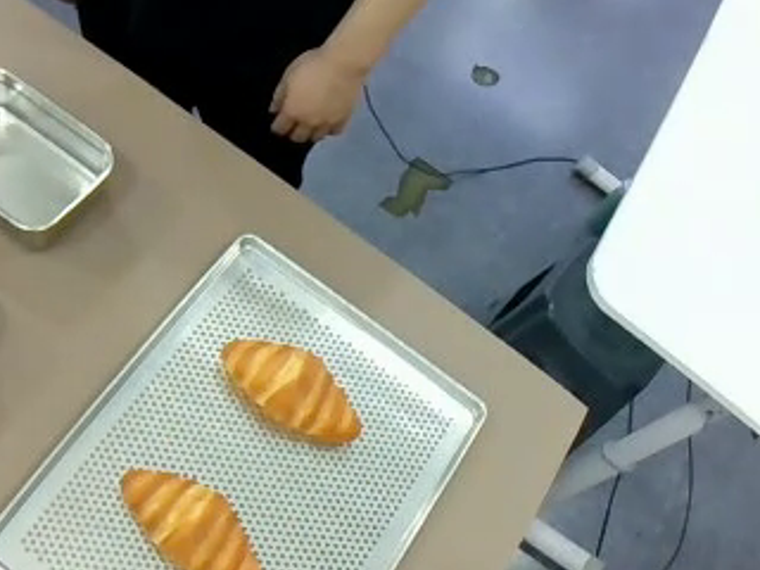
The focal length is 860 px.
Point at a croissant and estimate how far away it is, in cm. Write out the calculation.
Location: (191, 523)
Edges: (166, 558), (225, 499)
Apparent size = √((225 − 166)² + (558 − 499)²) = 83 px
Real size ≈ 7.0 cm
Distance from the camera = focal length × real size ÷ apparent size = 860 × 7.0 ÷ 83 = 72.5 cm
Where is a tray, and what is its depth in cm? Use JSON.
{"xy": [333, 516], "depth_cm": 77.9}
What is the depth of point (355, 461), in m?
0.805
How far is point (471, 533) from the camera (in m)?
0.813
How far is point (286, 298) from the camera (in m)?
0.853
